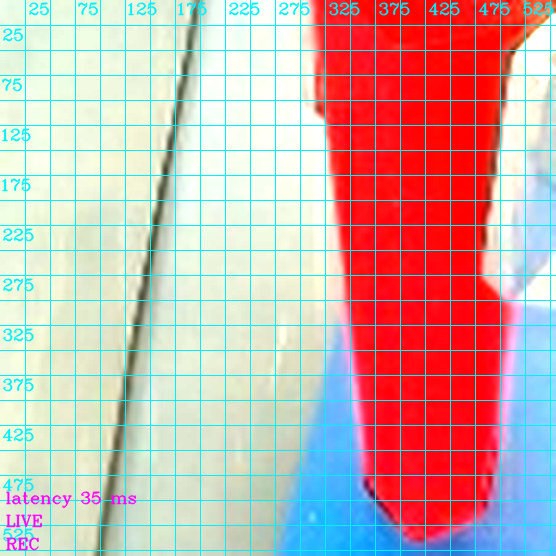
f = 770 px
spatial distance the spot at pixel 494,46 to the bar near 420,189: 0.9 inches.
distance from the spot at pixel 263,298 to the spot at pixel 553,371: 5.9 inches.
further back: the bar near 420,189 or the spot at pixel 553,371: The spot at pixel 553,371.
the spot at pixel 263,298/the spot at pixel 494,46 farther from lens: The spot at pixel 263,298.
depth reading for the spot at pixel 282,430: 12.6 inches.
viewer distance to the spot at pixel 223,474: 12.5 inches.
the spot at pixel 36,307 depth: 13.3 inches.
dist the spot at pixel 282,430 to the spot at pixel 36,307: 4.3 inches.
